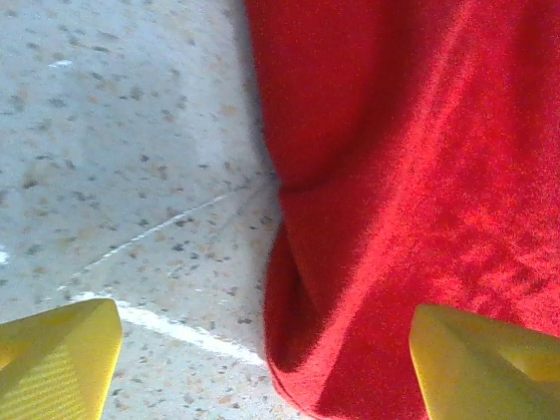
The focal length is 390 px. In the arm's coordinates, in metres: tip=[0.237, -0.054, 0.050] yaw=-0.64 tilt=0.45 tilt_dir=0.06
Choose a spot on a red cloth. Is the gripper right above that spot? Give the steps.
Red cloth: pixel (417, 65)
Going straight down, the gripper lands at: (222, 259)
Gap right in the image ≈ 0.062 m
Gap up in the image ≈ 0.064 m
Image right, in the arm's axes = (cos(yaw), sin(yaw)) = (cos(-0.64), sin(-0.64)) = (0.802, -0.597)
Image up, in the arm's axes = (-sin(yaw), cos(yaw)) = (0.597, 0.802)
Move = gap right · image right + gap up · image up = 0.062 · (0.802, -0.597) + 0.064 · (0.597, 0.802) = (0.088, 0.014) m
New position = tip + move = (0.237, -0.054) + (0.088, 0.014) = (0.325, -0.040) m
Distance to move = √(0.088² + 0.014²) = 0.089 m
Lined up (within 0.02 m)? 0.089 ≥ 0.02, so no
